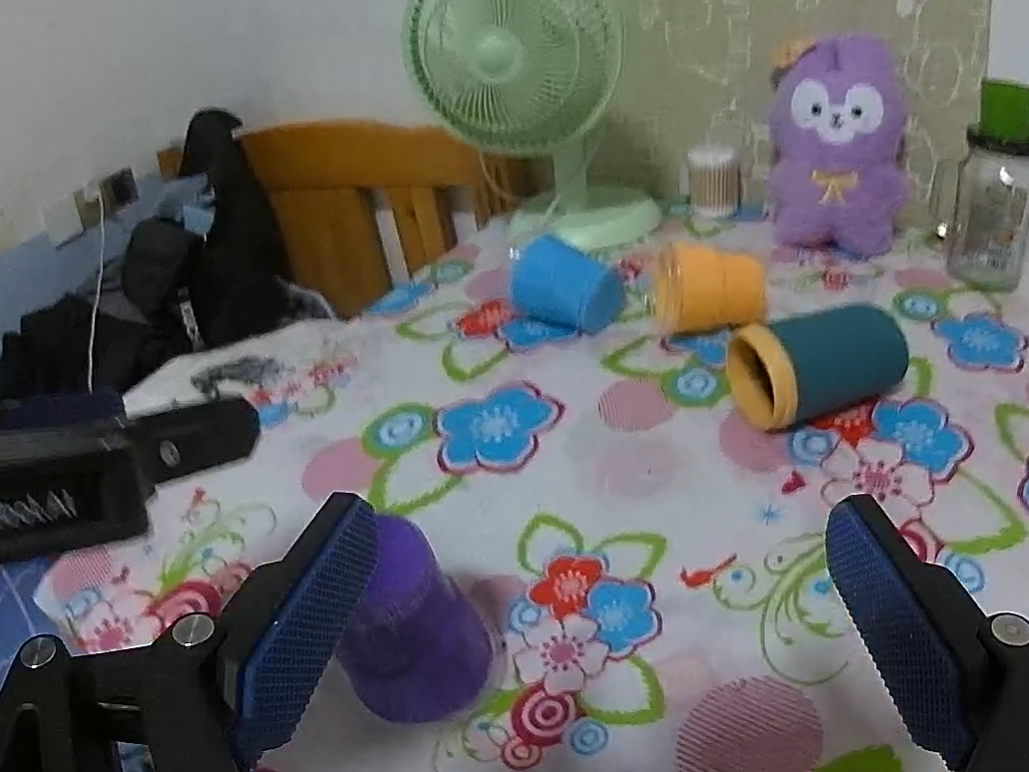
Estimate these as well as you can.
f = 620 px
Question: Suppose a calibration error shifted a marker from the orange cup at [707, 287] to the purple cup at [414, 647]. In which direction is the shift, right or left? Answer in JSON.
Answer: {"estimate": "left"}

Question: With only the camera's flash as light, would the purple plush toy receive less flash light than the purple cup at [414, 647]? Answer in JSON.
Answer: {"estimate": "yes"}

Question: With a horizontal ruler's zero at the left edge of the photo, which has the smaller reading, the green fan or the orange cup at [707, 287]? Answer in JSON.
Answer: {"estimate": "the green fan"}

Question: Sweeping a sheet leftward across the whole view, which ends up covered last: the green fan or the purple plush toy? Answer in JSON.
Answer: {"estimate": "the green fan"}

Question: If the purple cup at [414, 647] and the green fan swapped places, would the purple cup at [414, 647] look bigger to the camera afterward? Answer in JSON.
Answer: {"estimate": "no"}

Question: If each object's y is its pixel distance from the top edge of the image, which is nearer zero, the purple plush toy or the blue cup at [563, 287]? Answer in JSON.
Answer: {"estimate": "the purple plush toy"}

